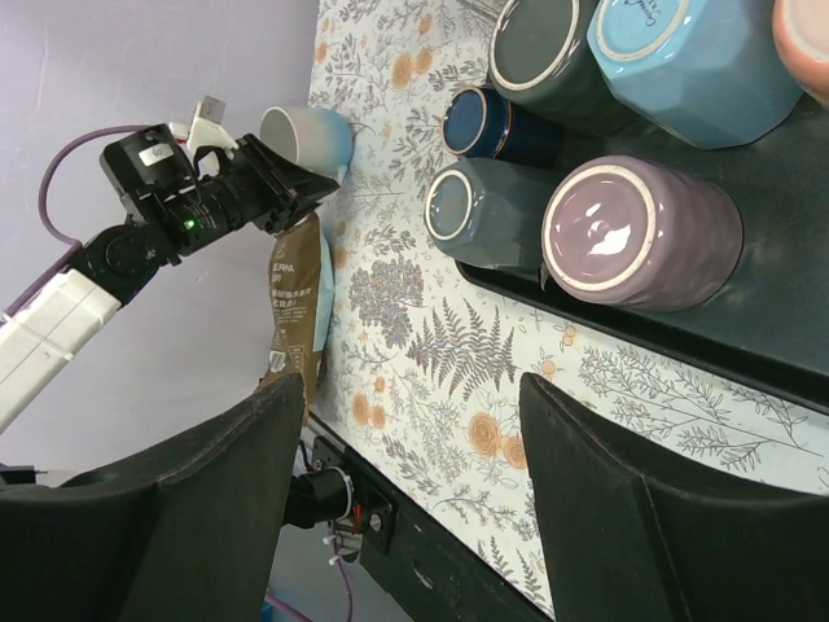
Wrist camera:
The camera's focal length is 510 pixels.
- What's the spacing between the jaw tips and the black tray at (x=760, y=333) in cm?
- roughly 24.9 centimeters
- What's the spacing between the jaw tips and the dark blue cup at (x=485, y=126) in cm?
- roughly 26.9 centimeters
